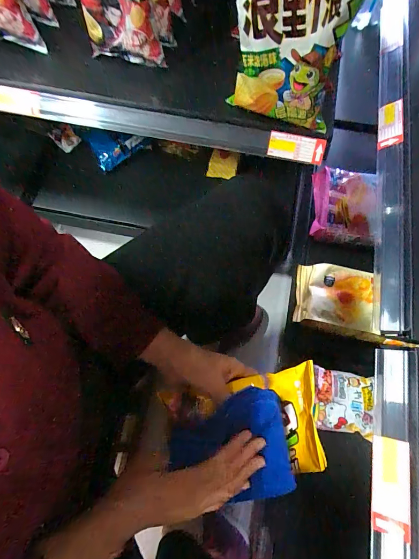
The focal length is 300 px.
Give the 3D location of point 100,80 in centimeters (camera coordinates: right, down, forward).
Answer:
(-21.7, -40.3, 63.5)

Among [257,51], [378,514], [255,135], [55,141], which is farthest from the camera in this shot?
[55,141]

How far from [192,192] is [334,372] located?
0.61 m

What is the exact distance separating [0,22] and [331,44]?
0.51 metres

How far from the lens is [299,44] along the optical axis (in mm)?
390

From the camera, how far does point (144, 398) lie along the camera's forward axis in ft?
1.30

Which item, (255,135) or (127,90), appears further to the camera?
(127,90)

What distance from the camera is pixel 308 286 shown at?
0.67 meters

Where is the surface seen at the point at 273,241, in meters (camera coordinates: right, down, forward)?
(0.186, -0.105, 0.852)

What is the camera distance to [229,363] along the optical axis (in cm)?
39.7

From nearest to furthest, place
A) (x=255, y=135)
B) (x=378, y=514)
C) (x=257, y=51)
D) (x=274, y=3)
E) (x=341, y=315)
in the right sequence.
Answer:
1. (x=378, y=514)
2. (x=274, y=3)
3. (x=257, y=51)
4. (x=255, y=135)
5. (x=341, y=315)

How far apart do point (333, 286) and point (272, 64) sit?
17.49 inches

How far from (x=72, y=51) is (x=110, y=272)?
477 mm

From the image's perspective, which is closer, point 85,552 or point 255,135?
point 85,552

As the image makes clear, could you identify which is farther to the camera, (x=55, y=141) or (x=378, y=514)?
(x=55, y=141)

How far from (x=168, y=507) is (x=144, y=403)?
11.3 centimetres

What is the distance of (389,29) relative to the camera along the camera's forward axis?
625 millimetres

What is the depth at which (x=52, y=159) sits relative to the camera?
0.89 m

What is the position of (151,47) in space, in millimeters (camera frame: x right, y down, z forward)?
(-93, -384, 512)

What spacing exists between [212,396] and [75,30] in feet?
2.29

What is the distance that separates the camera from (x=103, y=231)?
81.3 centimetres

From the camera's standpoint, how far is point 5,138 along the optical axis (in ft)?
2.82

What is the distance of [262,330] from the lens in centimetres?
84.3
